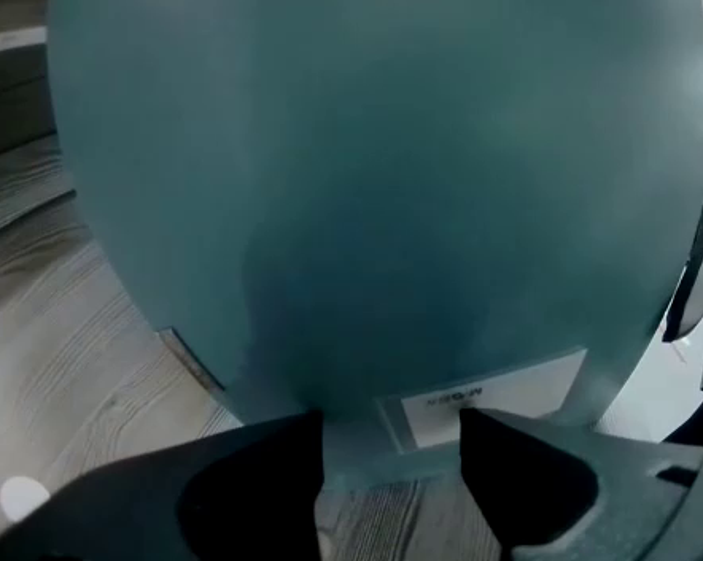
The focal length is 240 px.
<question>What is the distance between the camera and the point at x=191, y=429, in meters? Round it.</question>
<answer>0.24 m.</answer>
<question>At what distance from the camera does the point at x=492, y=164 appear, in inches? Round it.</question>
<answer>2 in.</answer>
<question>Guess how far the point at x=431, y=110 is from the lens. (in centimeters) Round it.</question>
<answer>5 cm.</answer>
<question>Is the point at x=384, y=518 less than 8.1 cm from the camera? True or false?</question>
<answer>False.</answer>
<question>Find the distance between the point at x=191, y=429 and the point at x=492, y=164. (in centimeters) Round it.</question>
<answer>36 cm.</answer>
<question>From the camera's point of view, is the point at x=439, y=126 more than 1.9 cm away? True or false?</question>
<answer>True.</answer>
